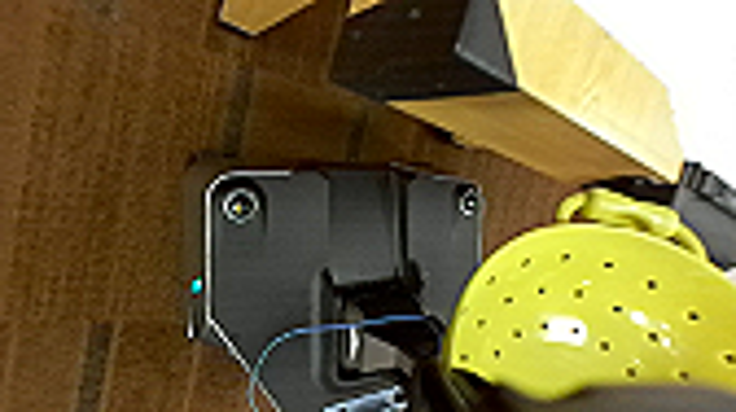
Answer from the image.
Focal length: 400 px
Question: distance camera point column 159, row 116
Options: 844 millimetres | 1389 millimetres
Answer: 844 millimetres

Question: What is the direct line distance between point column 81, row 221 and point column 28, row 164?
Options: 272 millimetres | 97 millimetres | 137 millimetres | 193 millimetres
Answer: 137 millimetres

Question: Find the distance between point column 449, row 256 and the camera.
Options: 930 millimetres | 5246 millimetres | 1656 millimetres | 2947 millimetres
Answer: 930 millimetres

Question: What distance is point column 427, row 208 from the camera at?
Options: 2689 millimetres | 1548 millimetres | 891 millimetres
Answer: 891 millimetres

